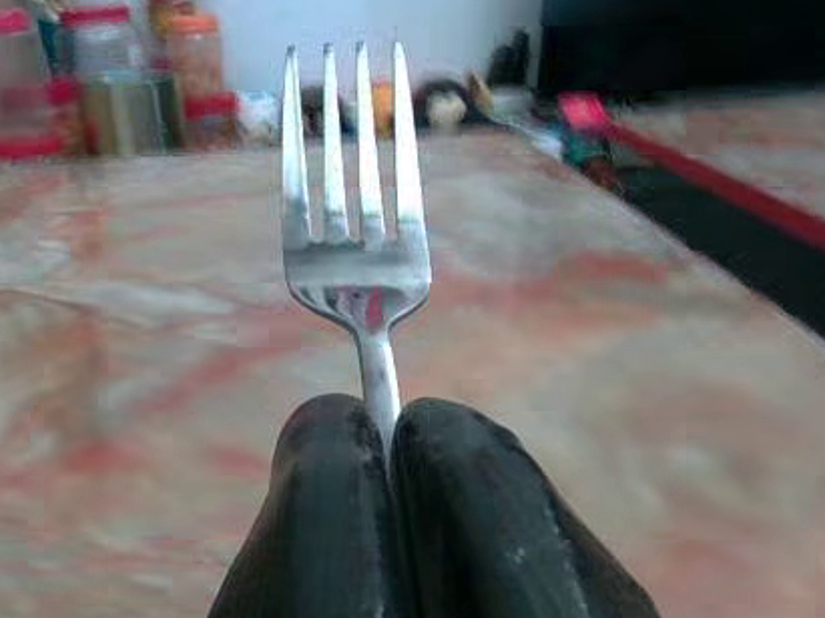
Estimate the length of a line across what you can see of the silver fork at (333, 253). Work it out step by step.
Actual size: about 2.3 cm
Endpoints: (283, 259), (427, 244)
Apparent size = sqrt((427 - 283)^2 + (259 - 244)^2) = 145 px
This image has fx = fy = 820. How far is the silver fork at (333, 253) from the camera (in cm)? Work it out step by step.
Distance from the camera = focal length * actual size / apparent size = 820 * 2.3 / 145 = 13.0 cm
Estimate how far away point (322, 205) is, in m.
0.147
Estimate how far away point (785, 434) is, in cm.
32.3
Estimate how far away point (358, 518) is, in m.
0.069
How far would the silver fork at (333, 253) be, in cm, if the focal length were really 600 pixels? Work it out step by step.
Distance from the camera = focal length * actual size / apparent size = 600 * 2.3 / 145 = 9.5 cm
